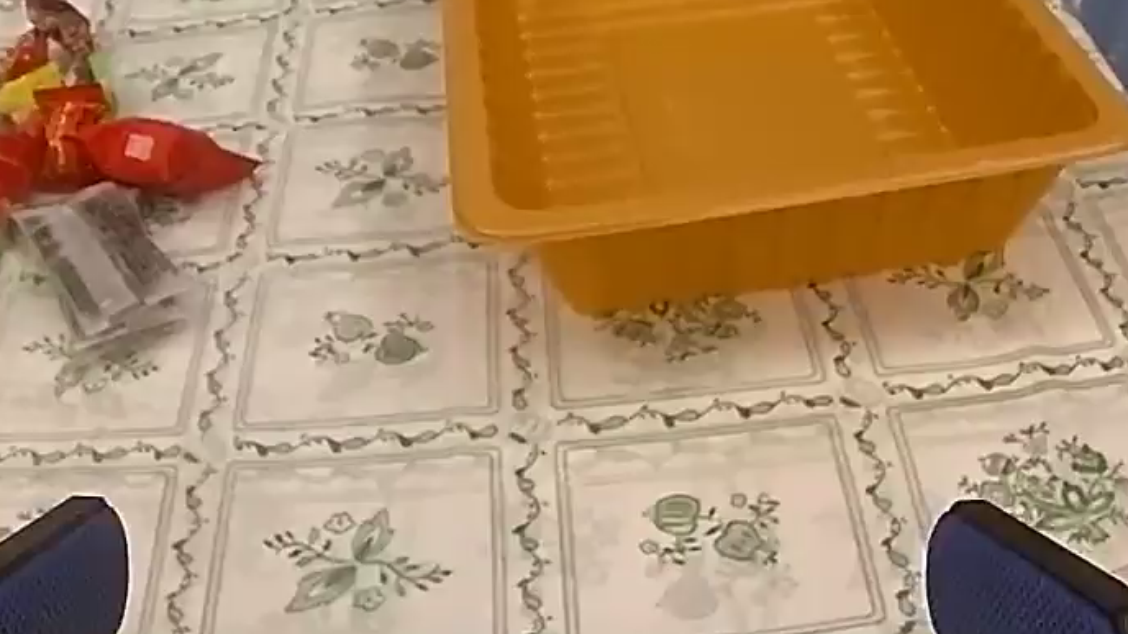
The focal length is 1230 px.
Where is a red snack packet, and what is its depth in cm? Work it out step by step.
Pixel: (135, 151)
Edges: (85, 142), (252, 172)
Size in the image = √((252 - 85)² + (172 - 142)²) = 170 px
Physical size ≈ 6.7 cm
Distance from the camera = focal length × physical size / size in the image = 1230 × 6.7 / 170 = 48.5 cm
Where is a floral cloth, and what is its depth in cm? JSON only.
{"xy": [481, 566], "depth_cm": 33.1}
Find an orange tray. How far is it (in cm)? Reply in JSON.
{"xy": [755, 54], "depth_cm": 51.4}
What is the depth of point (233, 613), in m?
0.323
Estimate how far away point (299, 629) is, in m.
0.318
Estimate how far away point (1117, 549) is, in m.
0.309
